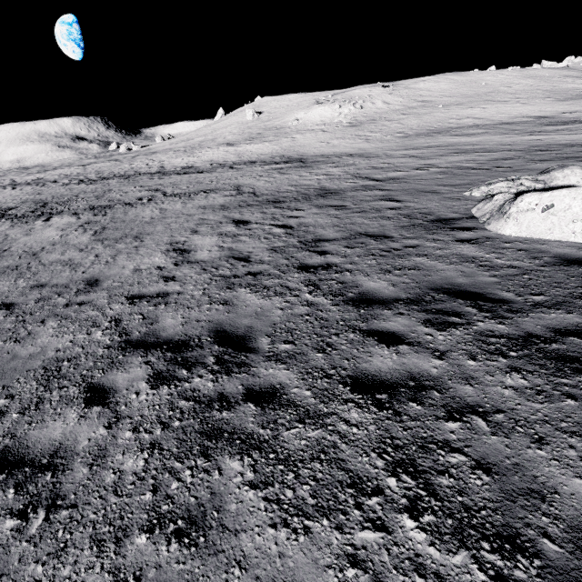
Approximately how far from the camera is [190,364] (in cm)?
434

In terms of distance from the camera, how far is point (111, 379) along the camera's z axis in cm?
427

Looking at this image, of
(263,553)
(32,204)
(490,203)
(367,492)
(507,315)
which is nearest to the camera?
(263,553)

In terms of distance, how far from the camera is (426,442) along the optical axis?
2.70 metres

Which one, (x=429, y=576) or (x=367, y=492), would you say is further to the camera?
(x=367, y=492)

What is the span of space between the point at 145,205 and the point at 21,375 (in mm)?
14756

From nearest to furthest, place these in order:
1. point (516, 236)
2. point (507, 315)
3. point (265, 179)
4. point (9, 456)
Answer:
point (9, 456), point (507, 315), point (516, 236), point (265, 179)

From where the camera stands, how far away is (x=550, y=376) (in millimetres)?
3193

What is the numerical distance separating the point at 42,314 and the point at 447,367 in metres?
8.32

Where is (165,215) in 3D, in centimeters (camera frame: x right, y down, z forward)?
(-634, -382, 1465)

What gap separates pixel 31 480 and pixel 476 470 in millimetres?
4211

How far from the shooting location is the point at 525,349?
11.9 ft

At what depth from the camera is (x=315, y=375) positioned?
373 cm

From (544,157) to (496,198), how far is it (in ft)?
40.0

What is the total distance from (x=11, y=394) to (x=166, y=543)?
12.4ft

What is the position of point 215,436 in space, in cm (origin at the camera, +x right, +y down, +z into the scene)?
(-80, 155, 309)

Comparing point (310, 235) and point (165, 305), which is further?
point (310, 235)

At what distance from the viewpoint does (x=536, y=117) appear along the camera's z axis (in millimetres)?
31797

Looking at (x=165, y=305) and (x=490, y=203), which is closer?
(x=165, y=305)

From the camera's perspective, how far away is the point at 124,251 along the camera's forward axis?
10.3m

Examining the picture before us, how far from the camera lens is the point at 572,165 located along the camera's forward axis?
38.2 ft

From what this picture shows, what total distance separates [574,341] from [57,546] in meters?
5.75

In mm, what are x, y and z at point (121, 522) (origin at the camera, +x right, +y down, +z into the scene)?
(-1429, 1949, 2451)
